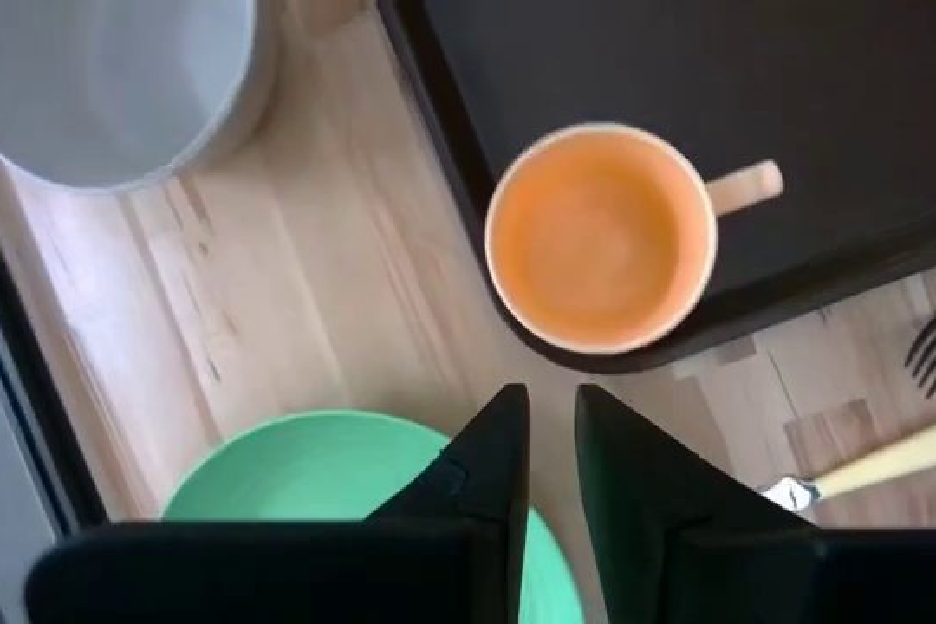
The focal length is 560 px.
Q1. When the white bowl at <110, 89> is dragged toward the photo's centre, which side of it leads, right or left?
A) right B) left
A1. A) right

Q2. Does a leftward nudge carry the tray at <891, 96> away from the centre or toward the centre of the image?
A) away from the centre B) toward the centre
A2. B) toward the centre

